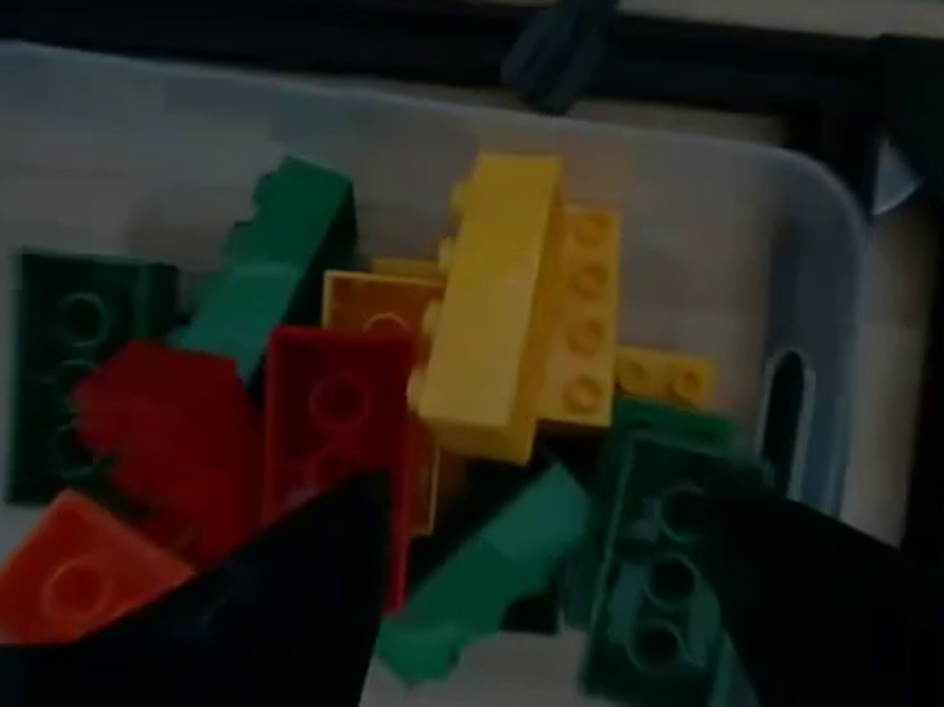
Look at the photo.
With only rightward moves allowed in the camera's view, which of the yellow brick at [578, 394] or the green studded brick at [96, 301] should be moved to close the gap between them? the green studded brick
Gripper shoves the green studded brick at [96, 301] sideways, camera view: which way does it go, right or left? left
